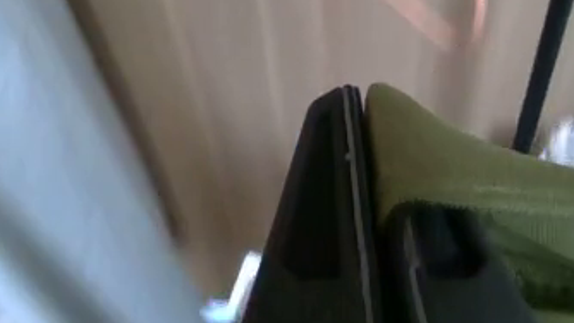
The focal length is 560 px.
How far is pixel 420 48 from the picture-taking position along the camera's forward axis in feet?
2.370

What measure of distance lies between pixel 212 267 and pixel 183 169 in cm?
23.8

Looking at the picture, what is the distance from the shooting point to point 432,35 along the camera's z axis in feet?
2.340

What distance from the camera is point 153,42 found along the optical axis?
1.963 feet

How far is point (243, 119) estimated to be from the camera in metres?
0.716

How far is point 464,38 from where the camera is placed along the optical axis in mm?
735

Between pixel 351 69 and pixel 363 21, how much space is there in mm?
72

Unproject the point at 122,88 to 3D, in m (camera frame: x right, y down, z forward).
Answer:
(-0.184, -0.084, 0.633)

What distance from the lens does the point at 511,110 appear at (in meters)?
0.875

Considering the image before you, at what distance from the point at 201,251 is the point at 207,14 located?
1.373 ft

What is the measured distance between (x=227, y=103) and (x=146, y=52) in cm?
12.5

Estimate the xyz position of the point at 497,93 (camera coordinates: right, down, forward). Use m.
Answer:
(0.327, -0.106, 0.835)

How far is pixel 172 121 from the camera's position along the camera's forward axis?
68.5cm

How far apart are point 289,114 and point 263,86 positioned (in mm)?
63

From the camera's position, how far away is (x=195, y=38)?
61.1cm

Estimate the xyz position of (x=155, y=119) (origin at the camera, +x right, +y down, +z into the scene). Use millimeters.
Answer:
(-157, -52, 675)

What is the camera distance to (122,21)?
572mm
